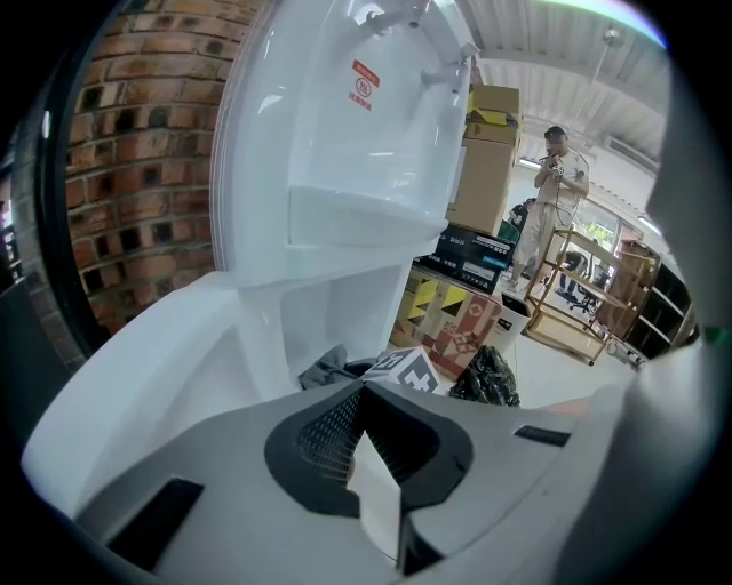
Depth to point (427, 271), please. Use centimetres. 50 centimetres
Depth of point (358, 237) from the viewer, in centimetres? 11 centimetres
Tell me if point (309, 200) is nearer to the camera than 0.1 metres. Yep
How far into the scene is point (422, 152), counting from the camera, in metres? 0.19 metres
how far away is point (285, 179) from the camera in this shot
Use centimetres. 7 centimetres
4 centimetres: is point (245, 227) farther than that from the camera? Yep
